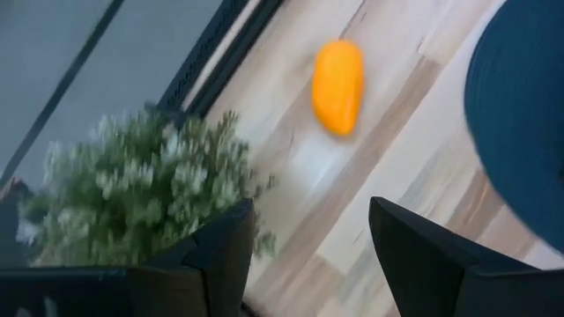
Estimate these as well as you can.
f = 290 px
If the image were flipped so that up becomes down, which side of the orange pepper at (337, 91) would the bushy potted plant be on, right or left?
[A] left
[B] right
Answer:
A
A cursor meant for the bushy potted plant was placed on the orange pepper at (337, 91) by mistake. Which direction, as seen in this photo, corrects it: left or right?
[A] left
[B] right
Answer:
A
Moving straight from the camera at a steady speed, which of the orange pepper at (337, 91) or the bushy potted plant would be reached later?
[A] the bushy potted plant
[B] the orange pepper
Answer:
B
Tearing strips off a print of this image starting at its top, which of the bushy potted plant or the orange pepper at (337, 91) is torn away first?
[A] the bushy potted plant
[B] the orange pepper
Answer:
B
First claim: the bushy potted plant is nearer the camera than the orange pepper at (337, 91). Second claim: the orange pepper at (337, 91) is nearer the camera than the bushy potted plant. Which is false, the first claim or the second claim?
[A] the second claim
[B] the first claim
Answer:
A
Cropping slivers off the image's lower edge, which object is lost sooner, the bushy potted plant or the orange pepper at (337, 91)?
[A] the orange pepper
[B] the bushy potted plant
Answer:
B
